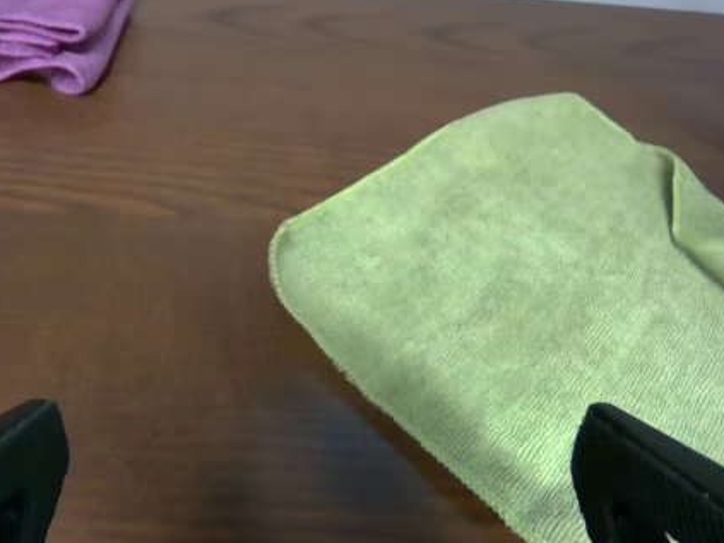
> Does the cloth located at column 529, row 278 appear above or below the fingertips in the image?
above
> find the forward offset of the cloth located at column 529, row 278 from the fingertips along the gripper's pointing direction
194 mm
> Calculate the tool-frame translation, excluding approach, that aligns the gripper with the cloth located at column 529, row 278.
right 118 mm, then down 84 mm
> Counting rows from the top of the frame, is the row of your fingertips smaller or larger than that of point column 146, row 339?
larger
